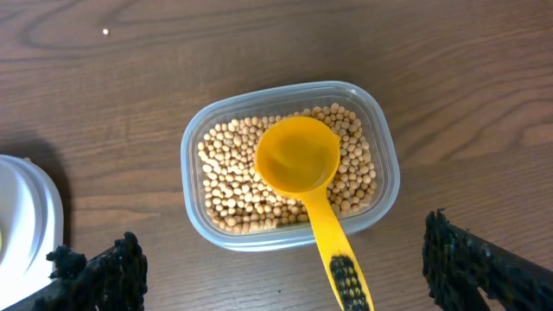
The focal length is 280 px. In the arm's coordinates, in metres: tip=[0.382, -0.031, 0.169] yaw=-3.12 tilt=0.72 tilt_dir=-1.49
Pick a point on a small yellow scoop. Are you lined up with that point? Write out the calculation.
Small yellow scoop: pixel (298, 147)
Where the gripper would land if it went straight down: (282, 247)
Gap right in the image ~ 0.014 m
Gap up in the image ~ 0.080 m
Image right, in the arm's axes = (cos(yaw), sin(yaw)) = (cos(-3.12), sin(-3.12)) = (-1.000, -0.022)
Image up, in the arm's axes = (-sin(yaw), cos(yaw)) = (0.022, -1.000)
Move = gap right * image right + gap up * image up = 0.014 * (-1.000, -0.022) + 0.080 * (0.022, -1.000) = (-0.012, -0.080) m
Target = tip + move = (0.382, -0.031) + (-0.012, -0.080) = (0.370, -0.111) m
Distance to move = sqrt((-0.012)**2 + (-0.080)**2) = 0.081 m
Lined up (within 0.02 m)? 0.081 >= 0.02, so no
